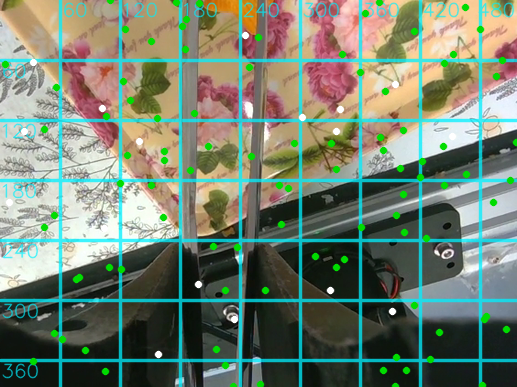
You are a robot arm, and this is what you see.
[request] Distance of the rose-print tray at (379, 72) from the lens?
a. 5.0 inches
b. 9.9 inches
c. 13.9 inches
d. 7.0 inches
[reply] b.
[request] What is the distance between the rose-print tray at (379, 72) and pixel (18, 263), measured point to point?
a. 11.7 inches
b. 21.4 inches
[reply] a.
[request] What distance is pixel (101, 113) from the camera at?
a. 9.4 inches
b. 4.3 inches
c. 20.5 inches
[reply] a.
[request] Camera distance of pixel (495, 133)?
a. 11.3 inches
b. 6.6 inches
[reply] a.
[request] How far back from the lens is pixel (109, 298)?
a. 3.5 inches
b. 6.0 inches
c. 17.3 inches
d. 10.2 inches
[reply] a.
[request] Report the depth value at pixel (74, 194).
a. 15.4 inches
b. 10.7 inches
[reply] b.
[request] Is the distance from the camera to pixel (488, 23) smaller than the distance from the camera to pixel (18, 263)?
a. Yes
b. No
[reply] a.
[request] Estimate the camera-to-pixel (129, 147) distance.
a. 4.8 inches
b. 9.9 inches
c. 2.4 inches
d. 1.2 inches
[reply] b.
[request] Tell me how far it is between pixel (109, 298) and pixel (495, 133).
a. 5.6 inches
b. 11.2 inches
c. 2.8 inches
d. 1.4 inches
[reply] b.
